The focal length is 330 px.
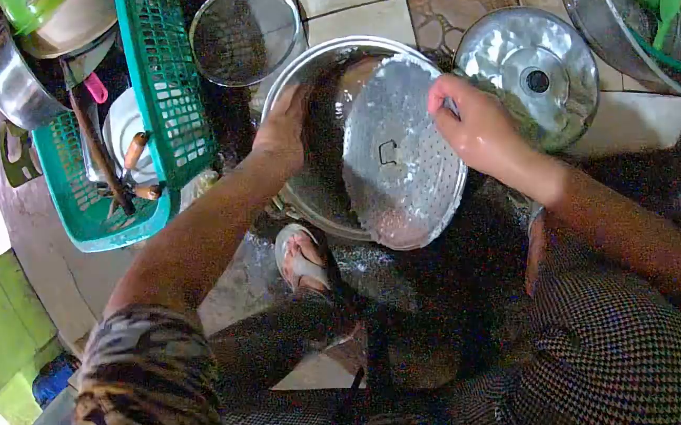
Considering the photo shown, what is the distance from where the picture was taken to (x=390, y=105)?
44.0 centimetres

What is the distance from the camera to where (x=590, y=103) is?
411 mm

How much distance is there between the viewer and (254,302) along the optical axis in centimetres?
74.4

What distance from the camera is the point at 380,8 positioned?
19.74 inches

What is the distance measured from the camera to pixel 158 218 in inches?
16.42

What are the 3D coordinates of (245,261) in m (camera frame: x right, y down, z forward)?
(-0.214, 0.109, 0.705)

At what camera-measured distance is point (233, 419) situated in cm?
42.7

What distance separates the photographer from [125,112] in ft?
1.479

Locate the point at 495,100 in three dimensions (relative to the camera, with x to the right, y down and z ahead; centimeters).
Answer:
(15.2, -11.5, 28.3)

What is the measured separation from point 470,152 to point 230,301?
0.682 m

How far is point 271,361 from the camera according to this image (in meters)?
0.502

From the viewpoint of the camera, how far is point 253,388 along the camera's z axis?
0.479m

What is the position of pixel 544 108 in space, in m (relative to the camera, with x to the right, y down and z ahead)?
(0.336, -0.180, 0.443)
